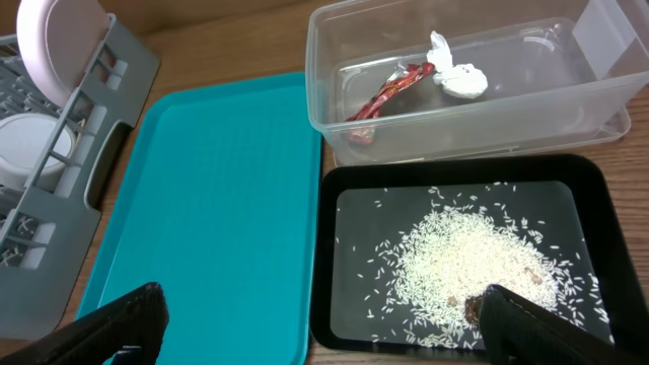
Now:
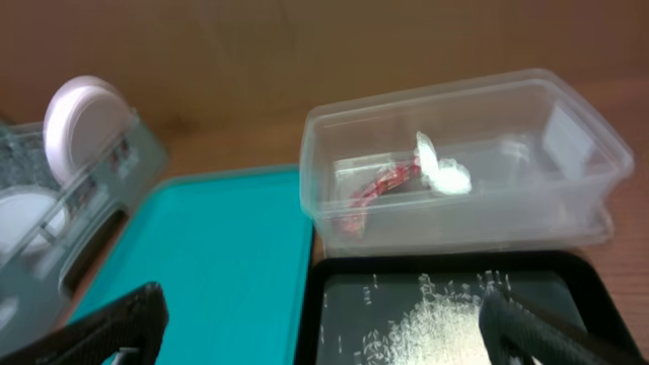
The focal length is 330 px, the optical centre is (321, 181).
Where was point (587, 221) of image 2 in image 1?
[605, 122]
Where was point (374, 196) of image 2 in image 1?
[384, 99]
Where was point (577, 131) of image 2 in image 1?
[620, 17]
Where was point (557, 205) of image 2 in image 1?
[577, 109]
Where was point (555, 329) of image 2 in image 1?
on the gripper
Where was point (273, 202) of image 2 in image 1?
[277, 107]
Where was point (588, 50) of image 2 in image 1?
out of view
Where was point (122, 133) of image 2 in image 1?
[101, 38]
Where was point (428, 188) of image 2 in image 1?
[440, 85]
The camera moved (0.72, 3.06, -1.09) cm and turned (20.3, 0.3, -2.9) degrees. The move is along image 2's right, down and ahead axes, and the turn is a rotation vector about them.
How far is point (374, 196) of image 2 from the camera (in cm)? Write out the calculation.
Same point in image 1: (384, 99)
Lens distortion: small
With the camera's turn undone = (384, 99) rotated by (-20.3, -0.3, 2.9) degrees = (382, 221)
Shift in y = 221 - 196 = 25 px
Pixels from centre = 221 - 181 = 40 px
Depth = (focal length · move down - pixels from centre · move ahead) / shift = (330 · 3.06 - 40 · (-1.09)) / 25 = (1009.8 - (-43.6)) / 25 = 1053.4 / 25 = 42.1 cm
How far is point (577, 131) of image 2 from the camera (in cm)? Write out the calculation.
Same point in image 1: (620, 17)
Lens distortion: small
With the camera's turn undone = (620, 17) rotated by (-20.3, -0.3, 2.9) degrees = (594, 159)
Shift in y = 159 - 131 = 28 px
Pixels from centre = 159 - 181 = -22 px
Depth = (focal length · move down - pixels from centre · move ahead) / shift = (330 · 3.06 - (-22) · (-1.09)) / 28 = (1009.8 - 23.98) / 28 = 985.82 / 28 = 35.2 cm
